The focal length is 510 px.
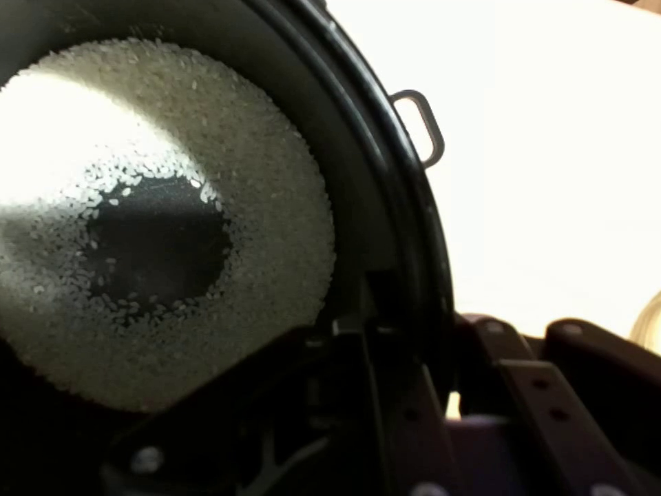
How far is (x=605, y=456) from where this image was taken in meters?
0.079

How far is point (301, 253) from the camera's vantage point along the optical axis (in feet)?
0.674

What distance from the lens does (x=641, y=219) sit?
419mm

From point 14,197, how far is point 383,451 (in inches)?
7.32

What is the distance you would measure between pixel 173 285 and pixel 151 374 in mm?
41

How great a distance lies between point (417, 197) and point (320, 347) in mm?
44

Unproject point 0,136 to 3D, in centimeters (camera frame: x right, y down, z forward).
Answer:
(-12.8, -4.3, 18.8)

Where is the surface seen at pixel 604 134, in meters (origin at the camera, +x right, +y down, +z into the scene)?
(0.211, -0.087, 0.405)

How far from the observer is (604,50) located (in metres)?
0.395

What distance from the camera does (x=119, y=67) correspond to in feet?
0.596

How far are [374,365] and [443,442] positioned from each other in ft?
0.087

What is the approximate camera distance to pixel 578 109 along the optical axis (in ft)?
1.308

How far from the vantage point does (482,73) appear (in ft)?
1.260

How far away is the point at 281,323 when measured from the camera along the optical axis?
212mm

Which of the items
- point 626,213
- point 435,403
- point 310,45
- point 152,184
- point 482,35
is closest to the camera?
point 435,403

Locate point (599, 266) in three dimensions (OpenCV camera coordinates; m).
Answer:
(0.215, 0.015, 0.421)

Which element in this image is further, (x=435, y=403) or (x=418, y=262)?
(x=418, y=262)

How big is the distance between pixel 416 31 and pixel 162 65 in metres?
0.243

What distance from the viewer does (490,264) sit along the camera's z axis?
408 millimetres

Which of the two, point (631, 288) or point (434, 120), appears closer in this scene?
point (434, 120)

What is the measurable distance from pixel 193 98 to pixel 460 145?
0.833 ft

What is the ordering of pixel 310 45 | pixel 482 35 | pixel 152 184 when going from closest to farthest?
pixel 310 45
pixel 152 184
pixel 482 35

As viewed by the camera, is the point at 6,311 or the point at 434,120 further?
the point at 434,120
